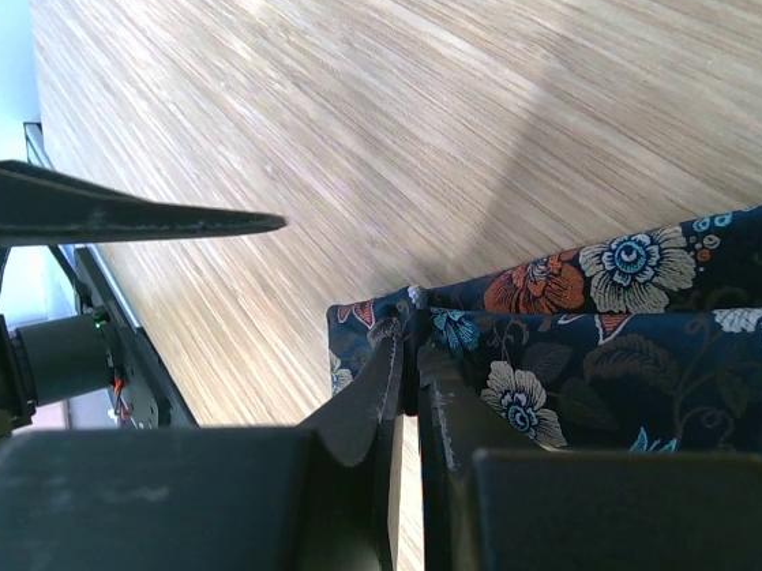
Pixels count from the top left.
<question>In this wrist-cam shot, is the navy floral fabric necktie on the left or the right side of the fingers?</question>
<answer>right</answer>
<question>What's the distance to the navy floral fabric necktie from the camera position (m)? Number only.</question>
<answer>0.088</answer>
